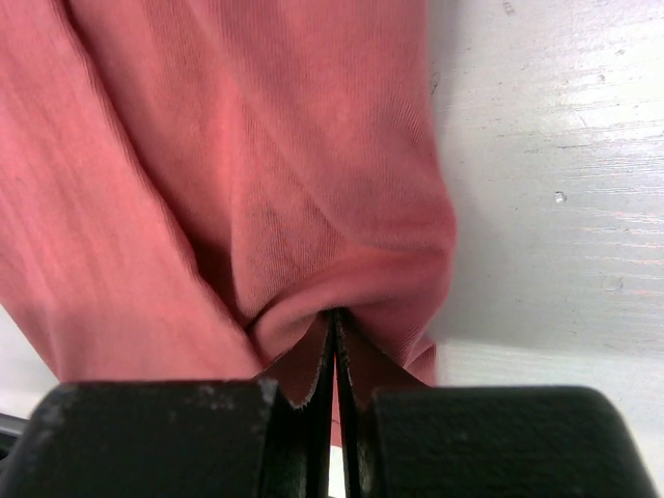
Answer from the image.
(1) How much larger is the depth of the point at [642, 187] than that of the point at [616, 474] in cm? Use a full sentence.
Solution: The point at [642, 187] sits deeper in the scene than the point at [616, 474], by 6.3 centimetres.
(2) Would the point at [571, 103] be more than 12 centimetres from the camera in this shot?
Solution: No
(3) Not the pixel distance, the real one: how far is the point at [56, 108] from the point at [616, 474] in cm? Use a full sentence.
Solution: The actual distance between the point at [56, 108] and the point at [616, 474] is close to 16.5 centimetres.
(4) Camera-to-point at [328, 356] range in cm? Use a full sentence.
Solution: The camera sees the point at [328, 356] at a depth of 9.9 centimetres.
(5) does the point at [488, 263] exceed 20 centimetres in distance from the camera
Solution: No
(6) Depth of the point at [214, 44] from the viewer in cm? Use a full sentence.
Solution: The point at [214, 44] is at a depth of 10.3 centimetres.
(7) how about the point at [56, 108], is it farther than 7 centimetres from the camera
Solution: Yes
